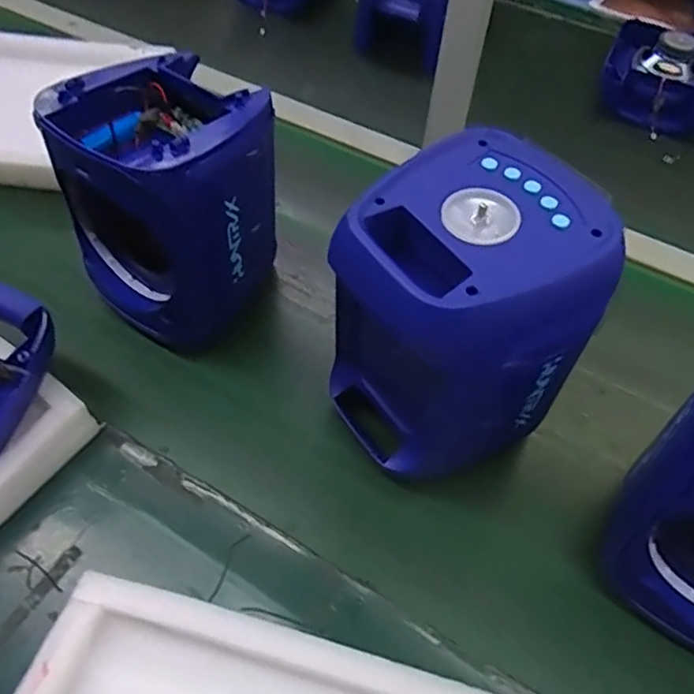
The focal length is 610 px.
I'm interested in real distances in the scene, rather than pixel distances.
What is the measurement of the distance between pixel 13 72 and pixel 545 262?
921 mm

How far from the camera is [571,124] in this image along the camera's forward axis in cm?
102.0

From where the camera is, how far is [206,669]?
43.2 cm

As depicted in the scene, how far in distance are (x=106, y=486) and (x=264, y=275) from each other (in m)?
0.270

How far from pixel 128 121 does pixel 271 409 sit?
0.966 ft

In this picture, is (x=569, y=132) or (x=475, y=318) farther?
(x=569, y=132)

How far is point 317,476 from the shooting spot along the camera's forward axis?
21.99 inches

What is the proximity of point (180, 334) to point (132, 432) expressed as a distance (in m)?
0.106

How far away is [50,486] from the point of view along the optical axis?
1.734 feet

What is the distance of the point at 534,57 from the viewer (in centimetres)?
116.5

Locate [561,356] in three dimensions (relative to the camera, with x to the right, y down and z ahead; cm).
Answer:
(15.3, 0.7, 43.4)

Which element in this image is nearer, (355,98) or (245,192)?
(245,192)

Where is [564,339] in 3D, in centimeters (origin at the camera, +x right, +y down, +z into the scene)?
(14.7, -0.5, 41.3)

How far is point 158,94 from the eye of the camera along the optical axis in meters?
0.555

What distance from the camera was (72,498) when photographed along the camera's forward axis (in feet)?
1.711

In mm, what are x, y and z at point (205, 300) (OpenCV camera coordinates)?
(-134, -44, 578)

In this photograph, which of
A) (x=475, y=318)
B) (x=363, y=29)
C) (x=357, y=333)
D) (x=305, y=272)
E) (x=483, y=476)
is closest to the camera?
(x=475, y=318)

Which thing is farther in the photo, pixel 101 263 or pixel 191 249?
pixel 101 263

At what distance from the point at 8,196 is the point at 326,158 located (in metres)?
0.417

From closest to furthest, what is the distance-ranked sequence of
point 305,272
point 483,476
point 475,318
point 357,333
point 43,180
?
point 475,318 → point 357,333 → point 483,476 → point 305,272 → point 43,180

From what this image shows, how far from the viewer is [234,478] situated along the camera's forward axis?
0.551 metres

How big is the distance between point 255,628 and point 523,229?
13.41 inches

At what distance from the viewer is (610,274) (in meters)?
0.399
